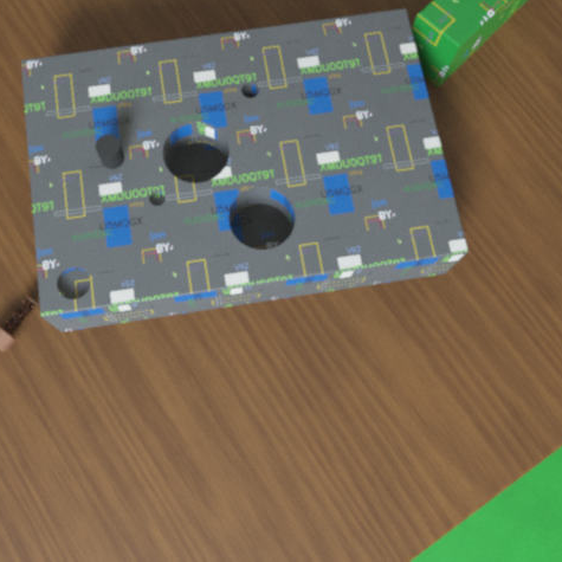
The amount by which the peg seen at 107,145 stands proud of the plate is 0.6 inches.
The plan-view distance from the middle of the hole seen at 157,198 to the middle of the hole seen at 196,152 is 1.2 inches.
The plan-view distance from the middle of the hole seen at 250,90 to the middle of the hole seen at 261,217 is 2.6 inches.
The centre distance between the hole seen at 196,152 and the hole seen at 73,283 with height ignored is 3.3 inches.
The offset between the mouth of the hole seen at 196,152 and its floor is 1.0 inches.
